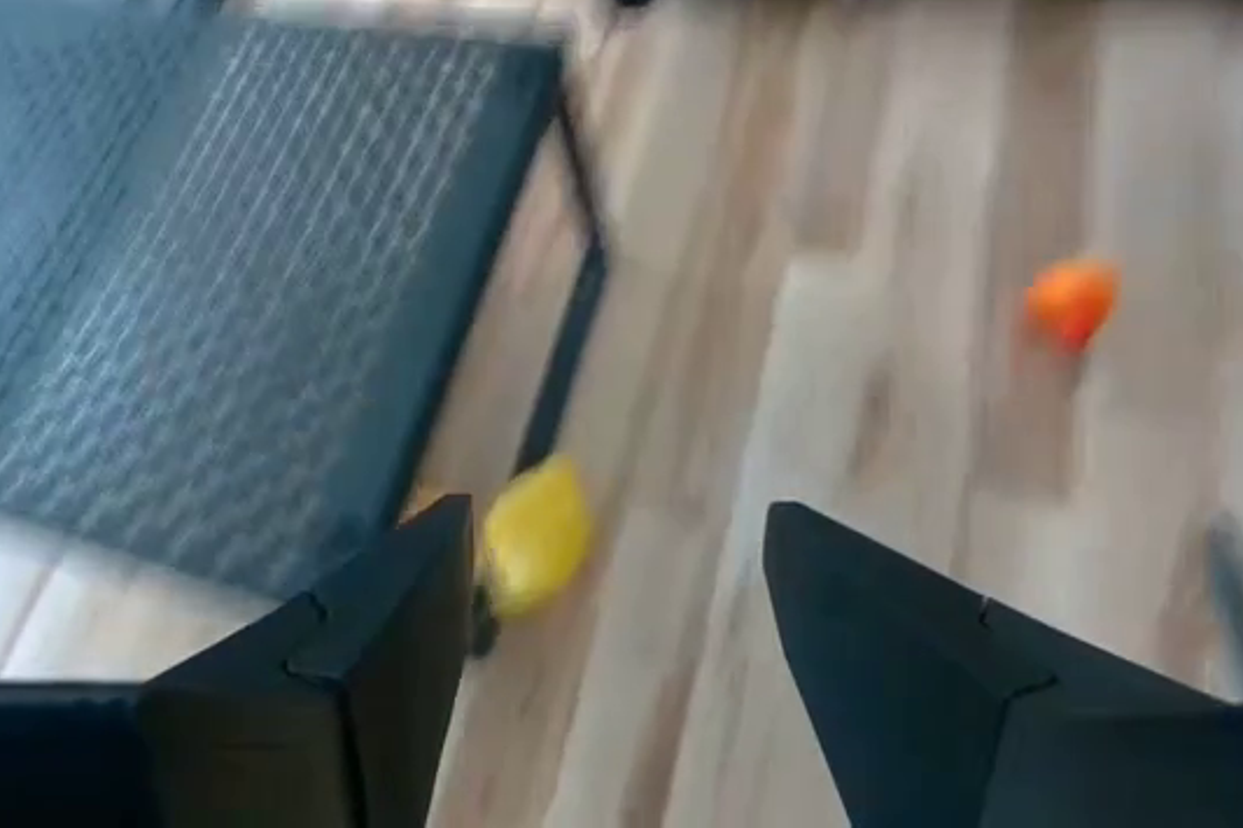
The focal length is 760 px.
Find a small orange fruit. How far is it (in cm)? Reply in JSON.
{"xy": [1073, 290], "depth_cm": 31.4}
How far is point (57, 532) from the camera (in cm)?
22.4
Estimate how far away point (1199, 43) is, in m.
0.384
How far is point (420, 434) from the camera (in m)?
0.218
